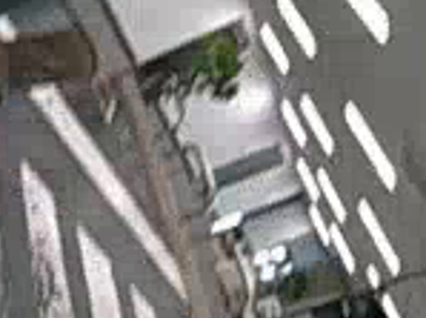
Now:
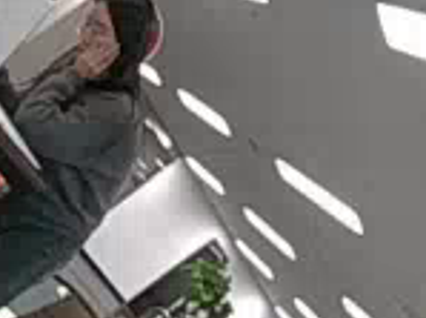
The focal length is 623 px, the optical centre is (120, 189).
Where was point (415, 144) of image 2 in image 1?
out of view
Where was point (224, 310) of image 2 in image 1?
[230, 91]
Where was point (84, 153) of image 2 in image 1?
out of view
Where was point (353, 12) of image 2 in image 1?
out of view
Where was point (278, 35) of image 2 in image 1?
out of view
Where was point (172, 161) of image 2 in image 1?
out of view
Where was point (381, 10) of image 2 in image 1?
out of view
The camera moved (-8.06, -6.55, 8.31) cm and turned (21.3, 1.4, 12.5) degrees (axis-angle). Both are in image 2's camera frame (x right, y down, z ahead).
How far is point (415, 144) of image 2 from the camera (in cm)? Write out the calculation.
Same point in image 1: out of view, so can't triangulate
Depth by eye ~ 357.3 cm
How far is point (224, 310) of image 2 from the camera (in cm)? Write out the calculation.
Same point in image 1: (230, 91)
Lens distortion: small
With the camera's turn undone = (230, 91) rotated by (-21.3, -1.4, -12.5) degrees = (216, 303)
Disparity in x = 216 - 224 = -8 px, too small to triangulate
Depth by eye ~ 771.4 cm
